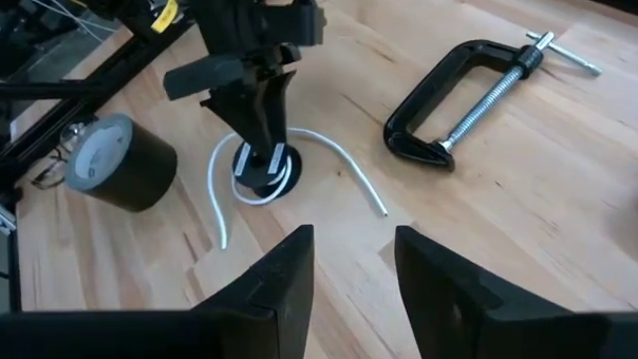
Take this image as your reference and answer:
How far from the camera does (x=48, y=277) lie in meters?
0.461

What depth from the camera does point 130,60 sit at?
0.591 metres

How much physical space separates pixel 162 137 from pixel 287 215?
259 mm

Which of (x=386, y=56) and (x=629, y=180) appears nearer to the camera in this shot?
(x=629, y=180)

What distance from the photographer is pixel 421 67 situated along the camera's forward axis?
0.368 m

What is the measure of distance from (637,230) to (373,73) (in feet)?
0.901

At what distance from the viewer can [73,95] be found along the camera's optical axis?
56.6 centimetres

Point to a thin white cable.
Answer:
(345, 155)

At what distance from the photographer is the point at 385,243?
302mm

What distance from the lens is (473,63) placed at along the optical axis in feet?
1.111

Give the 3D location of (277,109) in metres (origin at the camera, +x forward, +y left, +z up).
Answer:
(0.356, 0.043, 0.073)

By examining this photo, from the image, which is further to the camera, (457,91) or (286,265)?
(457,91)

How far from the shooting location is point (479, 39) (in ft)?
1.114

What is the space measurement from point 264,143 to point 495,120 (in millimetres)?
215

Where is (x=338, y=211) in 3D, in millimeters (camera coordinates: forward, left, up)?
(333, -19, -31)

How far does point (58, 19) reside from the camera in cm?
282.8

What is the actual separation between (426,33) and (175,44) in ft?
1.411

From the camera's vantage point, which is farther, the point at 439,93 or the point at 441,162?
the point at 439,93
